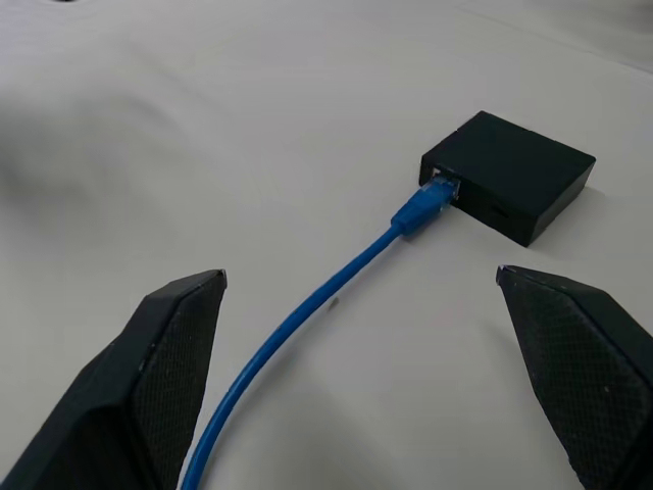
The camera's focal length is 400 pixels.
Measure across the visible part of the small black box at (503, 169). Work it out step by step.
Actual span ≈ 4.6 cm
Edges: (475, 218), (527, 130)
Span in the image = √((527 - 475)² + (218 - 130)²) = 102 px
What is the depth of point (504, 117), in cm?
21.5
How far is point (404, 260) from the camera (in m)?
0.164
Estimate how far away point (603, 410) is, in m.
0.064
